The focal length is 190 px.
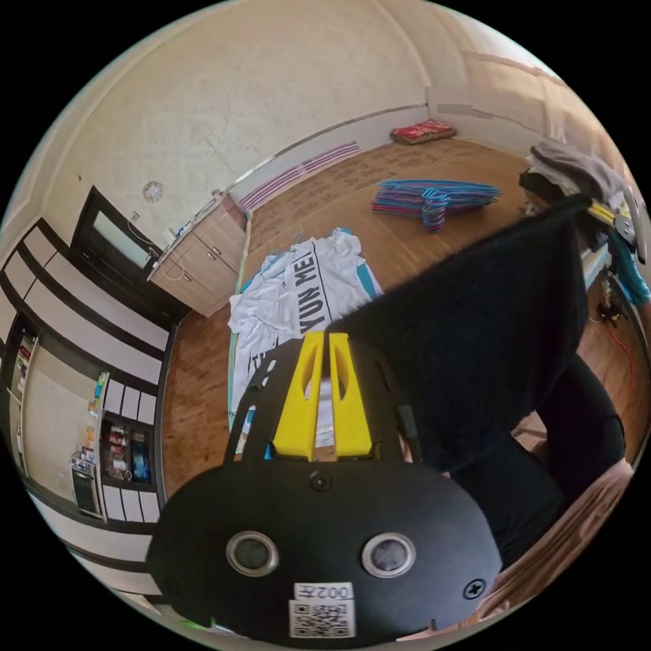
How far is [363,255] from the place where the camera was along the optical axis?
65.9 centimetres

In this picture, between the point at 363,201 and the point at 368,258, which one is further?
the point at 363,201

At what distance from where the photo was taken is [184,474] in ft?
4.002

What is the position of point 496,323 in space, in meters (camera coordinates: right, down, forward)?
(0.359, -0.016, 0.317)

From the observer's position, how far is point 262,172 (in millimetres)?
1436

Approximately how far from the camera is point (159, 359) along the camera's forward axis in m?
2.075

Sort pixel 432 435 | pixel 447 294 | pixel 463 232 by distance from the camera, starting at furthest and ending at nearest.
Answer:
pixel 463 232
pixel 447 294
pixel 432 435

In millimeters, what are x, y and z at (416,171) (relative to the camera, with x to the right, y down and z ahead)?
(549, -1001, 879)

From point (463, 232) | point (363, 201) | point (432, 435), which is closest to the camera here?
point (432, 435)

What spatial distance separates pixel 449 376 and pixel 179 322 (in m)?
3.587

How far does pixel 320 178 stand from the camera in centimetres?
140.5

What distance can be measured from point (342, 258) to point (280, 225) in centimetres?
77.7

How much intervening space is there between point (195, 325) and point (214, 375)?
1.142m

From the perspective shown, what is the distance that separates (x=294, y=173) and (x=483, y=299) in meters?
2.007

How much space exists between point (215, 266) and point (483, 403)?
218.6 centimetres

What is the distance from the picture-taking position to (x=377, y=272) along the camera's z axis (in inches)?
23.41

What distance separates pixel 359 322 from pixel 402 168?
1253 mm

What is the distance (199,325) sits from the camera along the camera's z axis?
222.3 cm

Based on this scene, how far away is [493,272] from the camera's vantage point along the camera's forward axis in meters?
0.374

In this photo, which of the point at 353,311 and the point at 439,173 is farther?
the point at 439,173

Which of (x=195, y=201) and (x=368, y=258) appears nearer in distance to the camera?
(x=368, y=258)

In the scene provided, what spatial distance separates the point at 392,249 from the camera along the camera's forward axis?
24.33 inches

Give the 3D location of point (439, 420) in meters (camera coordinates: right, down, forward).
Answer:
(0.226, 0.183, 0.328)
